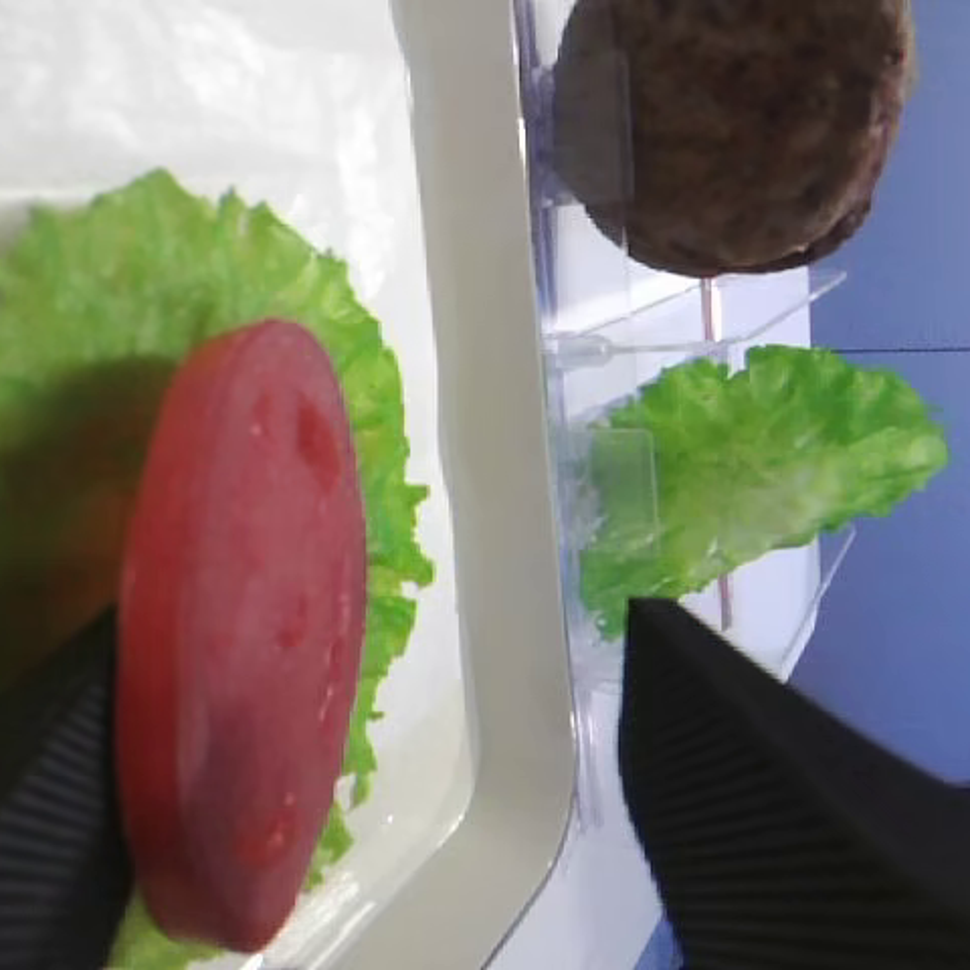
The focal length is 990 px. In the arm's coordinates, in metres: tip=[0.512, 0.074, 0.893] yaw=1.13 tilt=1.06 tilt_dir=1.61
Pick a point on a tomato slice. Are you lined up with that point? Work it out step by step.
Tomato slice: pixel (243, 597)
Spot straight below the gripper: (296, 655)
Error right in the image ≈ -0.016 m
Error up in the image ≈ 0.009 m
Image right, in the arm's axes = (cos(yaw), sin(yaw)) = (cos(1.13), sin(1.13)) = (0.427, 0.904)
Image up, in the arm's axes = (-sin(yaw), cos(yaw)) = (-0.904, 0.427)
Move = error right * image right + error up * image up = -0.016 * (0.427, 0.904) + 0.009 * (-0.904, 0.427) = (-0.015, -0.011) m
New position = tip + move = (0.512, 0.074) + (-0.015, -0.011) = (0.497, 0.063) m
Length of the move = sqrt((-0.015)^2 + (-0.011)^2) = 0.019 m
Lined up (within 0.02 m)? 0.019 < 0.02, so yes
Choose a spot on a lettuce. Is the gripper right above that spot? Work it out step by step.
Lettuce: pixel (783, 449)
Spot straight below the gripper: (296, 655)
Error right in the image ≈ 0.206 m
Error up in the image ≈ 0.031 m
Image right, in the arm's axes = (cos(yaw), sin(yaw)) = (cos(1.13), sin(1.13)) = (0.427, 0.904)
Image up, in the arm's axes = (-sin(yaw), cos(yaw)) = (-0.904, 0.427)
Move = error right * image right + error up * image up = 0.206 * (0.427, 0.904) + 0.031 * (-0.904, 0.427) = (0.060, 0.199) m
New position = tip + move = (0.512, 0.074) + (0.060, 0.199) = (0.572, 0.273) m
Length of the move = sqrt(0.060^2 + 0.199^2) = 0.208 m
Lined up (within 0.02 m)? 0.208 >= 0.02, so no
